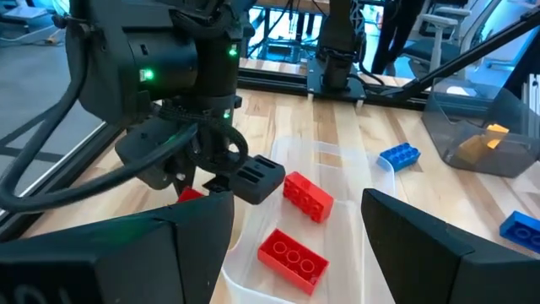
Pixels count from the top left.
Is the separation between the red block at (291,260) and the tool tip below 6 inches?
no

What is the fingertip distance to the blue block at (402,155)? Reply in plain English.
About 15 inches from the blue block at (402,155).

